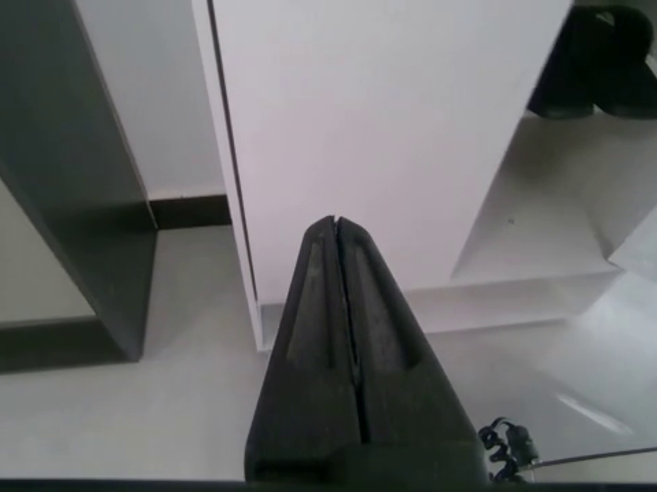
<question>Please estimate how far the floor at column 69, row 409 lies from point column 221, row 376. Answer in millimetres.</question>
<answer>Straight line: 221 millimetres.</answer>
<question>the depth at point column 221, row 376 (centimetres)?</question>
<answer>Around 66.1 centimetres.</answer>
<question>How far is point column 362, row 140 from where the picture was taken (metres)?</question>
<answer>I'd say 0.405 metres.</answer>
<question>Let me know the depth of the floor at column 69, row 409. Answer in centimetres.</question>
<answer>61.7 centimetres or so.</answer>
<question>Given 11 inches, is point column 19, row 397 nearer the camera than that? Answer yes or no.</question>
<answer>no</answer>
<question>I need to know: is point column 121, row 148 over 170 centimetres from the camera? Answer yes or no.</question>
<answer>no</answer>
